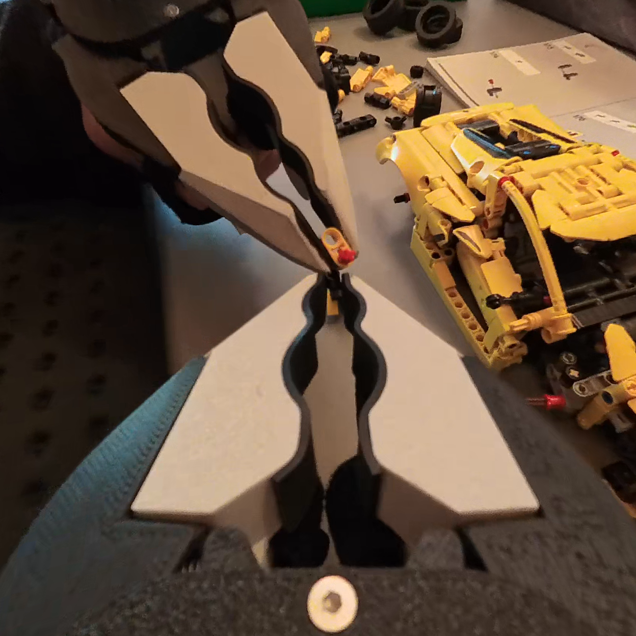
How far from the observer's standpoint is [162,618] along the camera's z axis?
49 millimetres

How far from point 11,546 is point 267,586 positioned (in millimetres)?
162

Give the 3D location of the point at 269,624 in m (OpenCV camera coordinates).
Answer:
(-0.005, 0.036, 0.048)

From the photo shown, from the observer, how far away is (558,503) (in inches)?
2.45

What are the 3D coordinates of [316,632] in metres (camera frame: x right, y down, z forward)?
(0.000, 0.036, 0.047)

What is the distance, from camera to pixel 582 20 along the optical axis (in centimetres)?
43.9

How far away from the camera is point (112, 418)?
18.9 centimetres

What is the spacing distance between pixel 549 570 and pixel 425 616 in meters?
0.020

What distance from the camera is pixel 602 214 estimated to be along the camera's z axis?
0.583 ft

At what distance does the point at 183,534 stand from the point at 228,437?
18mm

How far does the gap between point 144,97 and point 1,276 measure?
159 mm

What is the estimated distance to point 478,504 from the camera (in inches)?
2.47

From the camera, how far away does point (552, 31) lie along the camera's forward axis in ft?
1.480

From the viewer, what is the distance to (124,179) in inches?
11.75

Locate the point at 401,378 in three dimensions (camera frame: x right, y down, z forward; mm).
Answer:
(18, 14, 88)

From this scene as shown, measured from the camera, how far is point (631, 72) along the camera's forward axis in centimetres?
37.9
